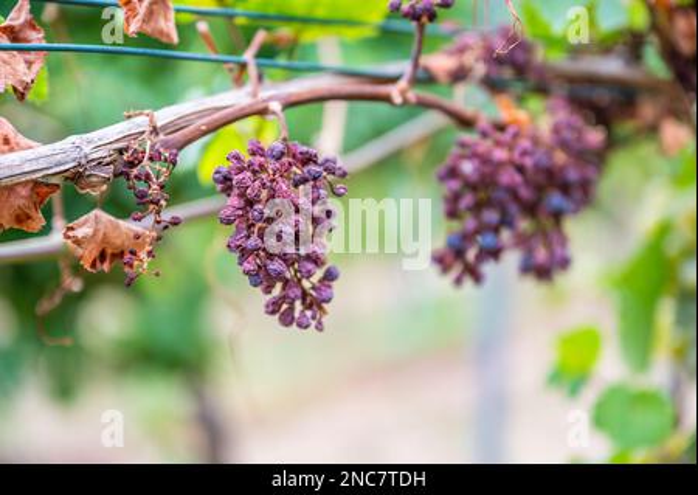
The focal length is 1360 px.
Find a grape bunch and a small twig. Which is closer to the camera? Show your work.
Grape bunch: at (269, 225), depth ≈ 84.9 cm
Small twig: at (413, 67), depth ≈ 101.9 cm
Compare the depths: 84.9 < 101.9
Closer: grape bunch
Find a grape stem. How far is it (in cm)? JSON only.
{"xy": [310, 98], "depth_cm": 97.7}
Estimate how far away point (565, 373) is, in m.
1.469
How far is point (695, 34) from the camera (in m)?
1.205
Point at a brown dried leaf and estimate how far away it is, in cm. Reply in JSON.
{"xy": [106, 241], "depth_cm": 87.3}
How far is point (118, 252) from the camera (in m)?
0.882
